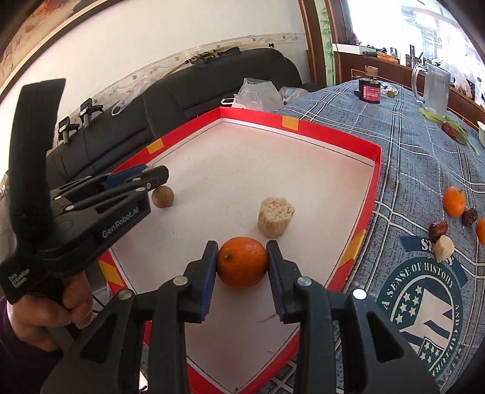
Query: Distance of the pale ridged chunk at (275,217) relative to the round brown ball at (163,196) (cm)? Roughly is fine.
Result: 11 cm.
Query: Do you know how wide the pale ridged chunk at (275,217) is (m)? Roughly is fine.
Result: 0.02 m.
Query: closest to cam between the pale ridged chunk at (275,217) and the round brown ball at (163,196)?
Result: The pale ridged chunk.
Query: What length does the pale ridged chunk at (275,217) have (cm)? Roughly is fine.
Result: 3 cm.
